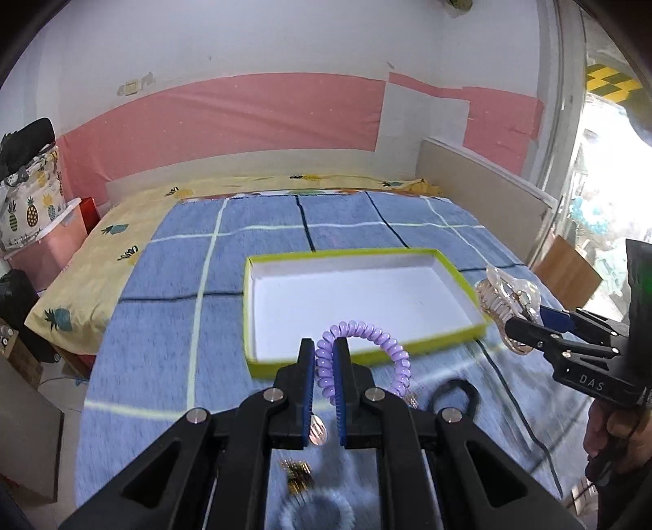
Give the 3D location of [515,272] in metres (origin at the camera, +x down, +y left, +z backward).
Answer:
(-0.015, -0.386, -0.392)

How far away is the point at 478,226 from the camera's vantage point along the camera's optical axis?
52.7 centimetres

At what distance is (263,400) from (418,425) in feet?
0.159

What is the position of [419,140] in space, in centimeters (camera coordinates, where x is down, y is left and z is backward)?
(-88.6, -61.5, -133.0)

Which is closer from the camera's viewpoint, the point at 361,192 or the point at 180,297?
the point at 180,297

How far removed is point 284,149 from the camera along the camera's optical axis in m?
1.261

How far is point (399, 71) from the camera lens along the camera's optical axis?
1026 millimetres

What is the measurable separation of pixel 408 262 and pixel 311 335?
0.626ft

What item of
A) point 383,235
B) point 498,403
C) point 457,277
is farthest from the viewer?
point 383,235

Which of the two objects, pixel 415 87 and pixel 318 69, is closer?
pixel 318 69

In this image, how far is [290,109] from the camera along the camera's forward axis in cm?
111.8

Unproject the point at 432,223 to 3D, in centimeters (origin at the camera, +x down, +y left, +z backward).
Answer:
(-12.6, -24.2, -50.6)

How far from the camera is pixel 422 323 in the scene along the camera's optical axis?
28.1cm

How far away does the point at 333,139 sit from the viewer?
1.271 m

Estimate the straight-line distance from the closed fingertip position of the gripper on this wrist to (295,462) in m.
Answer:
0.112

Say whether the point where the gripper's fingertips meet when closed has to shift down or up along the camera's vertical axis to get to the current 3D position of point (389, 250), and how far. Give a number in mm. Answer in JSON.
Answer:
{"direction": "up", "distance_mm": 77}

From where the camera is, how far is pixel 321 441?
6.74 inches

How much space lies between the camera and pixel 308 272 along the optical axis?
33.0cm

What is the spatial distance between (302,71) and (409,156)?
836 mm

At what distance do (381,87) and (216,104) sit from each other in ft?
3.011

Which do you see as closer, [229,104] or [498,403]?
[498,403]

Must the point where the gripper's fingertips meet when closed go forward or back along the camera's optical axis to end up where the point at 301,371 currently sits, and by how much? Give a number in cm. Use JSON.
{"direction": "back", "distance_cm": 4.1}

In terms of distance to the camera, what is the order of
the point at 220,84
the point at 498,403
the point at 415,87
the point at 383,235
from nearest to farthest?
1. the point at 498,403
2. the point at 383,235
3. the point at 220,84
4. the point at 415,87

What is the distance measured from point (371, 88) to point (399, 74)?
210 millimetres

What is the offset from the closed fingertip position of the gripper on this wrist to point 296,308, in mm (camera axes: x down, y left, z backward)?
(-3, 29, -153)

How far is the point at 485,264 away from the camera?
1.322 ft

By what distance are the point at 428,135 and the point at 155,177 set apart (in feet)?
5.594
